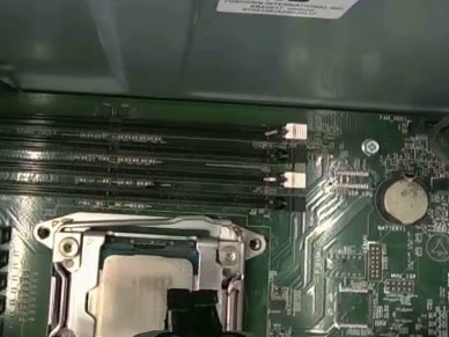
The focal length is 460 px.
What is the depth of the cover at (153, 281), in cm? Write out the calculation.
True size: about 8.2 cm
Opposite edges: (51, 283), (243, 280)
Apparent size = sqrt((243 - 51)^2 + (283 - 280)^2) = 192 px
Depth = focal length * true size / apparent size = 460 * 8.2 / 192 = 19.6 cm
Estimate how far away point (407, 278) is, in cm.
20.5
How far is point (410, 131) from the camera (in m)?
0.212
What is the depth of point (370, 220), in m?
0.207
